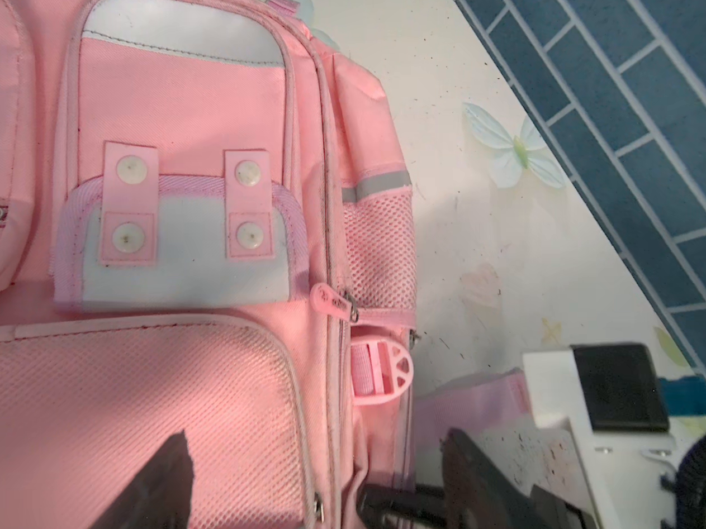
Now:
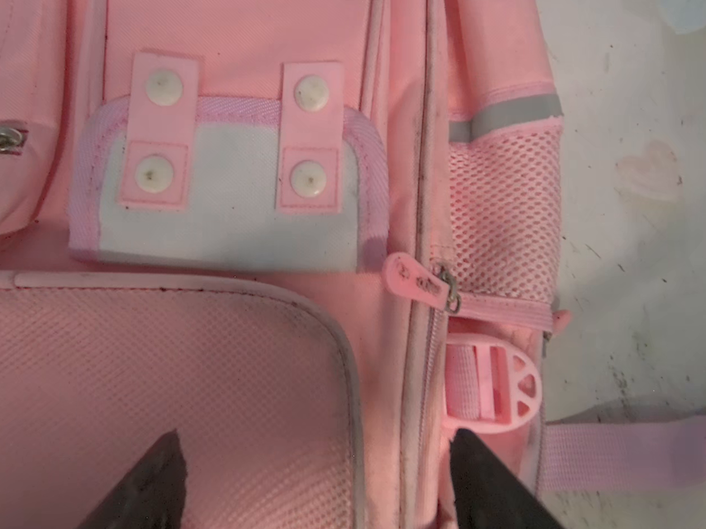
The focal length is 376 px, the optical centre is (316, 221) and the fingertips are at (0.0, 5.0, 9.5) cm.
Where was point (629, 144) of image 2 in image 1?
[468, 264]
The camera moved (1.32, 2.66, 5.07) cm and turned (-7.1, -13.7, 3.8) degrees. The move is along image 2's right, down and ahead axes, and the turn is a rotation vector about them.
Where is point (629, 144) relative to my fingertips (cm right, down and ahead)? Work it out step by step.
Same point in image 1: (468, 264)
Lens distortion: small, but non-square pixels can throw off triangulation
Estimated depth ≈ 20.6 cm
Right of the camera ≈ 17.2 cm
Down from the camera ≈ -4.0 cm
Offset = (right, down, depth) - fingertips = (17.2, -4.0, 20.6) - (0.0, 5.0, 9.5) = (17.2, -9.0, 11.1) cm
Between the fingers? no
